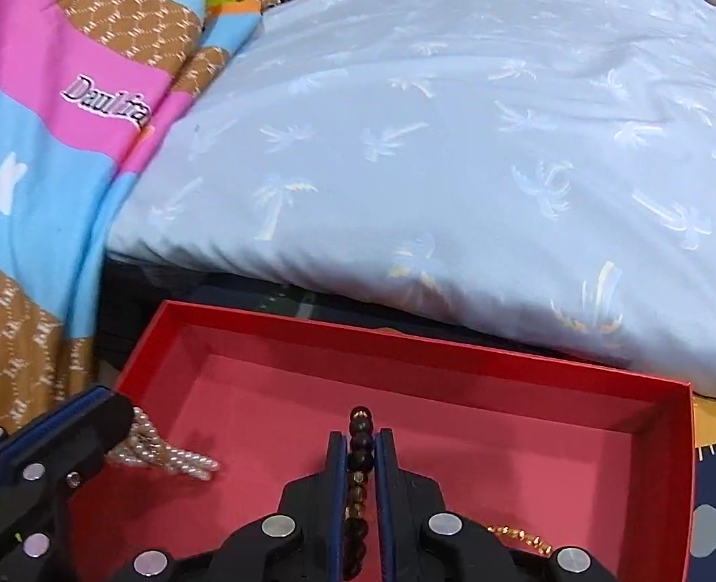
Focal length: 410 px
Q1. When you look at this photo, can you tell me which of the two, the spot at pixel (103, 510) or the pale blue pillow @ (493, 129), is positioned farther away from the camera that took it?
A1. the pale blue pillow @ (493, 129)

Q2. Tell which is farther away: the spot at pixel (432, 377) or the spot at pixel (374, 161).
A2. the spot at pixel (374, 161)

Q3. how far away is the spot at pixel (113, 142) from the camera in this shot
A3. 308 mm

